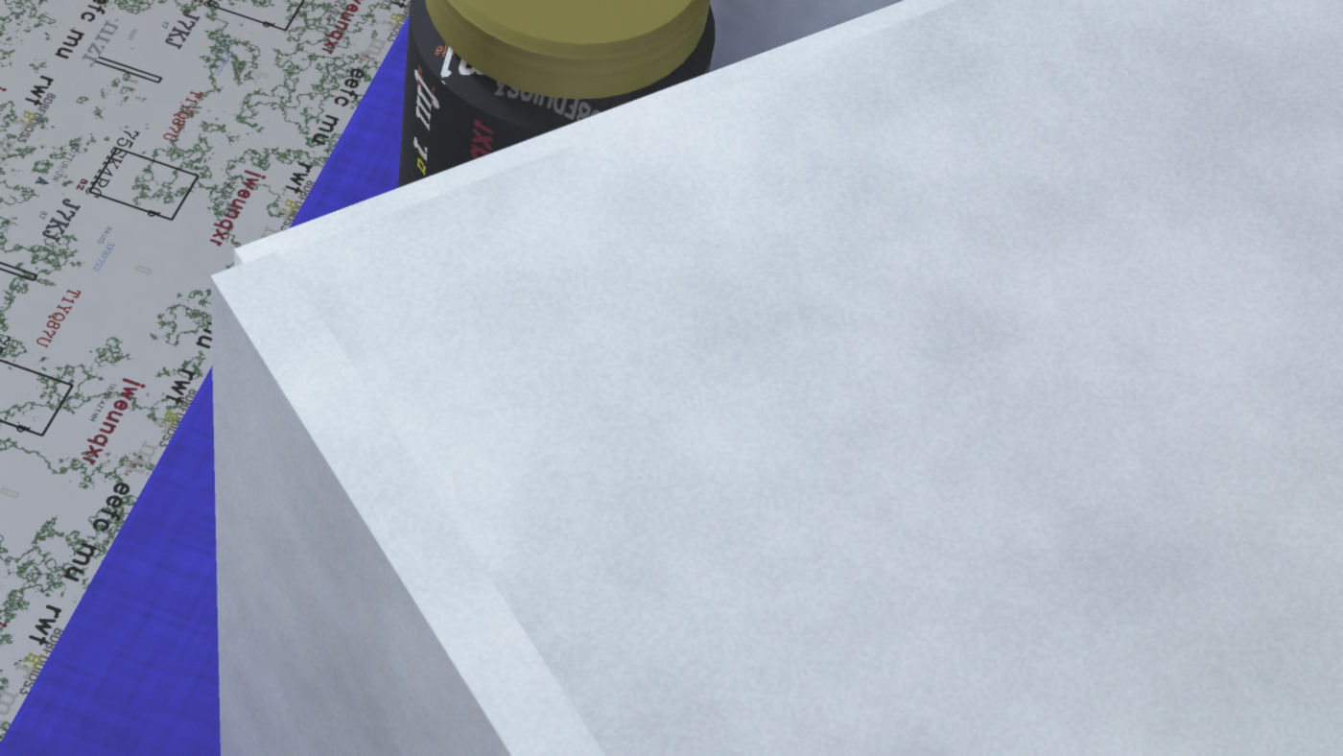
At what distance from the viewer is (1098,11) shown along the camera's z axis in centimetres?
45.7

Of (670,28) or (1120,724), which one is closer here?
(1120,724)

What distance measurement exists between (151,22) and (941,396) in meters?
1.450

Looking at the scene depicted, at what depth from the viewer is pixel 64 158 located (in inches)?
66.95

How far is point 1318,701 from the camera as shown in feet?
1.244

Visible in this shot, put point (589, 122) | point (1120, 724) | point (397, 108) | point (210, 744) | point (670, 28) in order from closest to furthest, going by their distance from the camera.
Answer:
point (1120, 724) < point (589, 122) < point (670, 28) < point (210, 744) < point (397, 108)

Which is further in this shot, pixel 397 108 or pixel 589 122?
pixel 397 108

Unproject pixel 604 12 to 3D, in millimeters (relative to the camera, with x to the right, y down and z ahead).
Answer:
(-13, -69, 501)

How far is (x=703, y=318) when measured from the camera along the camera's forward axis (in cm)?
40.7

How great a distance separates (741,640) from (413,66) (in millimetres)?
189

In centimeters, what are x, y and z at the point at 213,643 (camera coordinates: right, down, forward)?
(-9.8, 5.6, 56.8)

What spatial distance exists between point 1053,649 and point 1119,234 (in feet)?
0.264

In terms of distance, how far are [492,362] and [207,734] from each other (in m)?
0.189

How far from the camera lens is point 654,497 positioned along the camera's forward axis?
1.266ft

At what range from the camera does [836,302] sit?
1.351 feet

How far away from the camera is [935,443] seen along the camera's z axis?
39.8cm

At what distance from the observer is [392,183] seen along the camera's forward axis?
0.650 metres

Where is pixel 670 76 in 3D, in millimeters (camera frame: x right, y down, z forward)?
(0, -58, 516)

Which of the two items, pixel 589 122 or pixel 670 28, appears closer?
pixel 589 122

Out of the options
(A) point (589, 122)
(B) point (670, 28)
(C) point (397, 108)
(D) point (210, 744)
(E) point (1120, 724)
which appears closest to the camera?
(E) point (1120, 724)

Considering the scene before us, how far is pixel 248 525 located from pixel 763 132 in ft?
0.345

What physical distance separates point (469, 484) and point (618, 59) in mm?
139

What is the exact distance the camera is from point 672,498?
0.386 m
